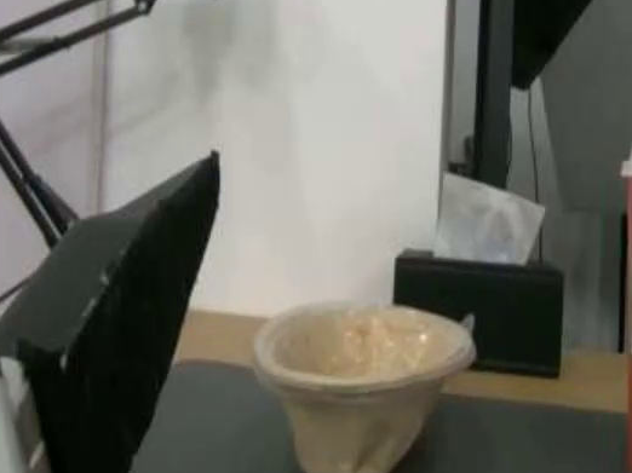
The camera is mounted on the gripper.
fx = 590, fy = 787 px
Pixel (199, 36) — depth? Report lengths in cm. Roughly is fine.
94 centimetres
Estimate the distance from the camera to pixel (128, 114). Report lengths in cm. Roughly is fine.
98 centimetres
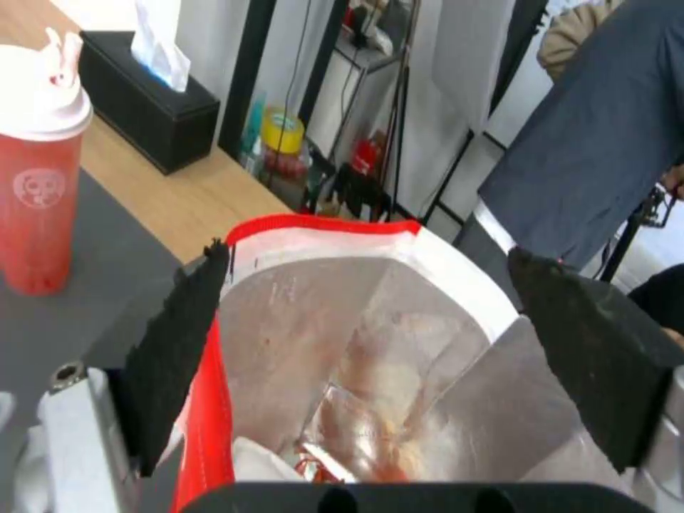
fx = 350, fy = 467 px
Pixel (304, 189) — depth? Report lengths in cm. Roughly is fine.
107 centimetres
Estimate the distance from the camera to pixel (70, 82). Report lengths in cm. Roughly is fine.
32 centimetres
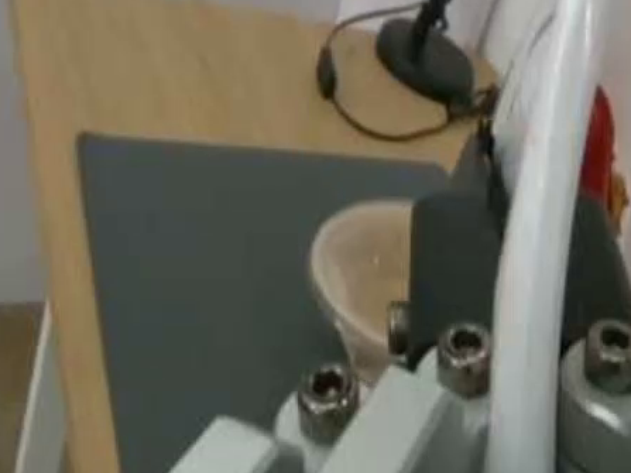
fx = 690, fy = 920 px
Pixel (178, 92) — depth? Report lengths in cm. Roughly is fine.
75 centimetres
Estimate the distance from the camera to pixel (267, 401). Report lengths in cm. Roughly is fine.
53 centimetres
